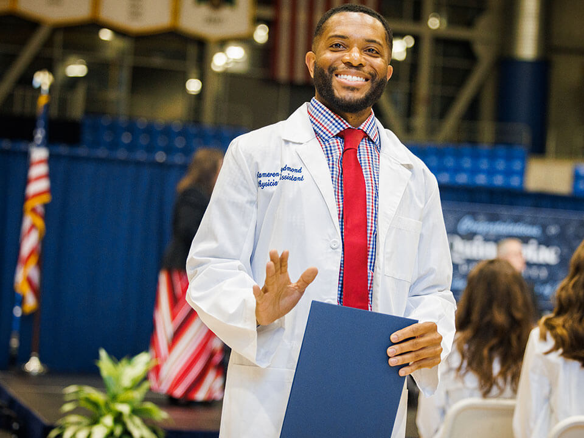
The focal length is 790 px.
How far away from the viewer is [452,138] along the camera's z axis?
17488mm

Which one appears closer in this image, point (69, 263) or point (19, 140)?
point (69, 263)

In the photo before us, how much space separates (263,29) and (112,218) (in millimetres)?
10096

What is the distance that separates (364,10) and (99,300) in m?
5.78

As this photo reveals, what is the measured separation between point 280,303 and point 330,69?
0.51 meters

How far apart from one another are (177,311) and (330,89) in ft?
11.1

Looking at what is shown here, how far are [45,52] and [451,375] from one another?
14020mm

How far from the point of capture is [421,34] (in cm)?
1730

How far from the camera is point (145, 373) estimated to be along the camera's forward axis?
3.75m

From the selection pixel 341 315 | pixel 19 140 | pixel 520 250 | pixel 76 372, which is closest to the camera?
pixel 341 315

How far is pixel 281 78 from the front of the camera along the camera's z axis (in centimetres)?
1539

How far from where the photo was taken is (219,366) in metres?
4.85

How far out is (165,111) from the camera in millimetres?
15949

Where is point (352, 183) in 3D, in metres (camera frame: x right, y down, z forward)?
(0.12, -0.07, 1.57)

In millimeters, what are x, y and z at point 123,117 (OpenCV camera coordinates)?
(-3252, -1960, 15374)

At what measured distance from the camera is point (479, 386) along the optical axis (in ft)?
9.98

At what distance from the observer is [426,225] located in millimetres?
1663

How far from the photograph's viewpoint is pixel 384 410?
1430 millimetres

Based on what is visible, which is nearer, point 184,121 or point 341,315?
point 341,315

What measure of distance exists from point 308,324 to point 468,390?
1.89 metres

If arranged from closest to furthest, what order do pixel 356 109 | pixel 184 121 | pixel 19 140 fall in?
pixel 356 109 → pixel 19 140 → pixel 184 121

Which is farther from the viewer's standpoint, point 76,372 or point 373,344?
point 76,372

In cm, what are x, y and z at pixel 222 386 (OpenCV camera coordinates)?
(-46, 111, 522)
